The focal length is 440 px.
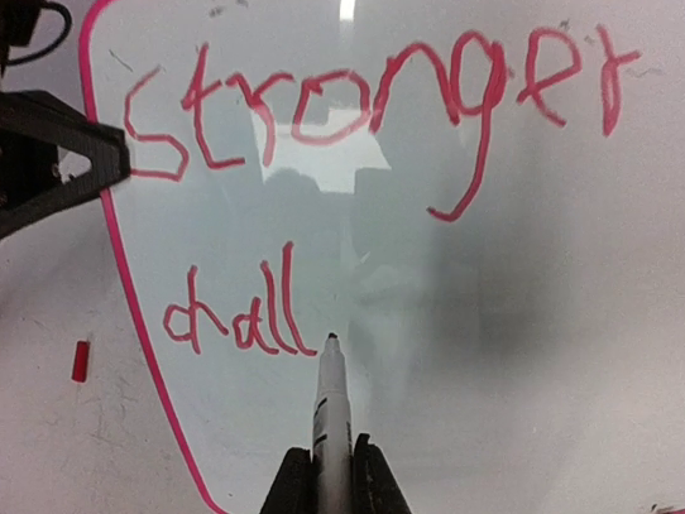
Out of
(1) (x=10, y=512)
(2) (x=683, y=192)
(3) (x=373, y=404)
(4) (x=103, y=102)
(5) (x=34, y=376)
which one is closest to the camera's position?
(2) (x=683, y=192)

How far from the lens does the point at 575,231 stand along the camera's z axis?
0.462ft

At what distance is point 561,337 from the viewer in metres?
0.156

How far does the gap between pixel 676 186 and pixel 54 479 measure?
1.556ft

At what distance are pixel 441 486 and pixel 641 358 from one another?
114 mm

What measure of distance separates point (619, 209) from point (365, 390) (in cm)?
12.5

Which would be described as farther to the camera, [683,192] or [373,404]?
[373,404]

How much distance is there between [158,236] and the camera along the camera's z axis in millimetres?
171

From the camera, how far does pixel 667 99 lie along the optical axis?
0.117 m

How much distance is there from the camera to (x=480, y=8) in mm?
120

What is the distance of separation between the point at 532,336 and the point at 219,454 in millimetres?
169

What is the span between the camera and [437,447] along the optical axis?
186 millimetres

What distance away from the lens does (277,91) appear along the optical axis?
0.142m

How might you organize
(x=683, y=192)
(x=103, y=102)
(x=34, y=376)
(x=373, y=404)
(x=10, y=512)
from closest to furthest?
(x=683, y=192), (x=103, y=102), (x=373, y=404), (x=10, y=512), (x=34, y=376)

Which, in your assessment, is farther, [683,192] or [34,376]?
[34,376]

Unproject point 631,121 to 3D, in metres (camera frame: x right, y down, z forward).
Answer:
(0.101, -0.046, 0.123)

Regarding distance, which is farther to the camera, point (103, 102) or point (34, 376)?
point (34, 376)

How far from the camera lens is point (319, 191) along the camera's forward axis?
152 mm

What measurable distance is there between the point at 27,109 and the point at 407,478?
24.5 centimetres

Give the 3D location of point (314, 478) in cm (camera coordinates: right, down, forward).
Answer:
(-0.6, 4.6, 8.2)

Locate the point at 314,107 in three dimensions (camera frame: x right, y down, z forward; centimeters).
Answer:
(-1.0, -5.1, 14.2)

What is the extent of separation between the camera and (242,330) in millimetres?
180

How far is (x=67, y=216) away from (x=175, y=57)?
46.9cm
